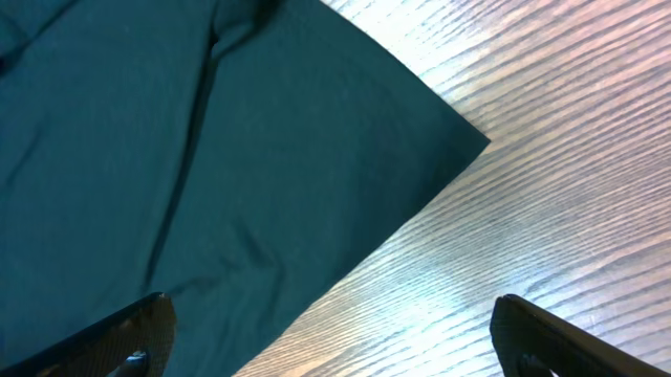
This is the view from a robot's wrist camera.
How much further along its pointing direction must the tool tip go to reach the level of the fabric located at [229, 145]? It's 7.2 inches.
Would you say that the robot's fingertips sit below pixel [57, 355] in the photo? No.
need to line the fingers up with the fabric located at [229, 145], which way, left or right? From what I can see, left.
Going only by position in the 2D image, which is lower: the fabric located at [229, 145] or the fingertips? In the 2D image, the fingertips appear lower than the fabric located at [229, 145].
